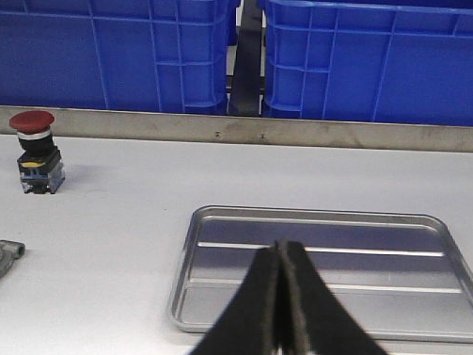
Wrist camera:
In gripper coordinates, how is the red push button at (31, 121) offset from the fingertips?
In the gripper's own frame, the offset from the fingertips to the red push button at (31, 121) is 9.1 inches to the left, 2.2 inches down and 12.6 inches forward.

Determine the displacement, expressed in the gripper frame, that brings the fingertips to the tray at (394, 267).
In gripper coordinates, the offset from the fingertips to the tray at (394, 267) is 3.9 inches to the right, 6.1 inches down and 9.2 inches forward.

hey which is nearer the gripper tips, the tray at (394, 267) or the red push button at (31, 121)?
Comparing distances from the fingertips to the tray at (394, 267) and to the red push button at (31, 121), the shorter one belongs to the tray.

